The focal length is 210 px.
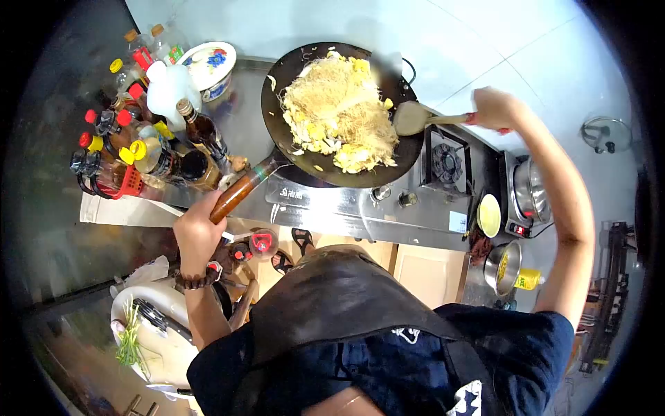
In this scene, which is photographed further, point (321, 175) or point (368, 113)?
point (368, 113)

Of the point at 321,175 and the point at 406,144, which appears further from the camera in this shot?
the point at 406,144

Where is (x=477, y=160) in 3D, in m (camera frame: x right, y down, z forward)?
(0.669, -0.236, 0.749)

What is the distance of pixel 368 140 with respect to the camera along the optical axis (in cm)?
47.4

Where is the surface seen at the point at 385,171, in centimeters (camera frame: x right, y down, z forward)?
(13.5, -9.5, 46.8)

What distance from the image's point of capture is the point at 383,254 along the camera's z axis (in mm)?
1355

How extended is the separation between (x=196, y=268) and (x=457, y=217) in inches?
30.28

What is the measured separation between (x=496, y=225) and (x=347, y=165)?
0.687 meters

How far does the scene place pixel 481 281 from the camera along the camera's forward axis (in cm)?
69.1

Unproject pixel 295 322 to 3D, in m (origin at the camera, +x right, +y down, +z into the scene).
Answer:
(-0.036, 0.132, 0.232)

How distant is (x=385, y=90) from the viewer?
493 mm

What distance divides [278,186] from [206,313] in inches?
13.70

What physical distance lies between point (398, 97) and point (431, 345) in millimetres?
560

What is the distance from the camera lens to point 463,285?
0.673 meters

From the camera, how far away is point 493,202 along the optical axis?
660 mm

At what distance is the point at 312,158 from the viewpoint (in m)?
0.446

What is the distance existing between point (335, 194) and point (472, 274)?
1.011 meters

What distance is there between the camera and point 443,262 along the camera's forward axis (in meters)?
0.877

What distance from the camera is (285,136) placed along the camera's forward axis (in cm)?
42.4

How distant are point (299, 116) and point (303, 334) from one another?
1.406ft
